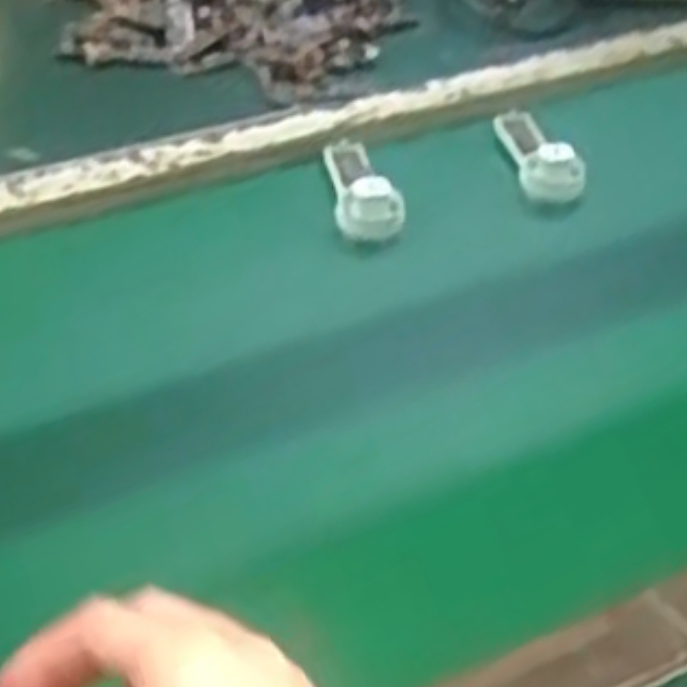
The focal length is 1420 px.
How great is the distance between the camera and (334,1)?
1014 millimetres

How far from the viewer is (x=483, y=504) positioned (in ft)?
2.483

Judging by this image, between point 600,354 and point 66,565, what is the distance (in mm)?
307

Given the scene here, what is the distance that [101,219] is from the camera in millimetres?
825

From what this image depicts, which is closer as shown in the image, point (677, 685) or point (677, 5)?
point (677, 685)

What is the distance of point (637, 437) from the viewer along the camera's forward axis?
2.452 feet

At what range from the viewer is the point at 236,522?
78.0 cm

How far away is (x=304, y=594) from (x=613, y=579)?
0.556 ft

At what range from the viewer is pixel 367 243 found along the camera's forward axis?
82.5 centimetres

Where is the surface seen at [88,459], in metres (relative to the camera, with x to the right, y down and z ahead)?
(-0.137, 0.062, 0.770)

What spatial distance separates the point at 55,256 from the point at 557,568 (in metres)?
0.333

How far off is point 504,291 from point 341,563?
17.8cm

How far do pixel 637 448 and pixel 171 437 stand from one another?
0.251 metres

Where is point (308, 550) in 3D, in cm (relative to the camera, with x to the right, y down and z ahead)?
(-1.9, 11.4, 78.1)

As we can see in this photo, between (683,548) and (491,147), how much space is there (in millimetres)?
289

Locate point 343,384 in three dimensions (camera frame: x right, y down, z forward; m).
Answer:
(0.000, 0.022, 0.759)

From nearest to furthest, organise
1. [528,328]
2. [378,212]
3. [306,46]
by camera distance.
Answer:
[528,328], [378,212], [306,46]

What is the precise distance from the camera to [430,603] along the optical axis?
77.2cm

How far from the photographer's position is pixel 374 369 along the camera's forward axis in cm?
75.3

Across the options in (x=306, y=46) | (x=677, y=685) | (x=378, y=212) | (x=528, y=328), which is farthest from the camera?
(x=306, y=46)

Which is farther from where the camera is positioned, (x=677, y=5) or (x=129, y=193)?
(x=677, y=5)

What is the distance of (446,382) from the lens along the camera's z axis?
74.4 cm

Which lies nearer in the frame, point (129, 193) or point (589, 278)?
point (589, 278)
